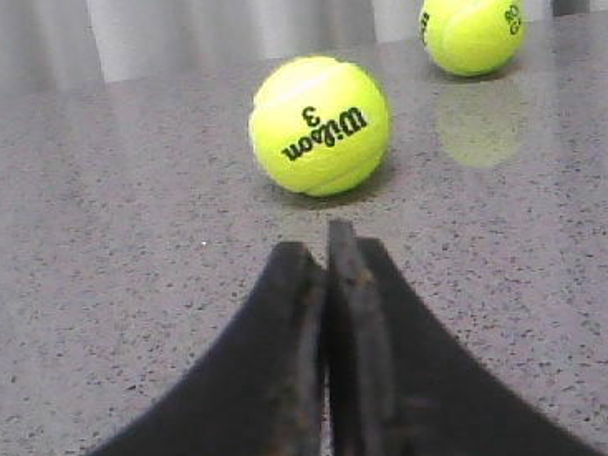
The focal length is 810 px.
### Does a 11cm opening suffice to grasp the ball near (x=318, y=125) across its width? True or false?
true

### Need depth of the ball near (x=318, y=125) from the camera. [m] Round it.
Approximately 0.37m.

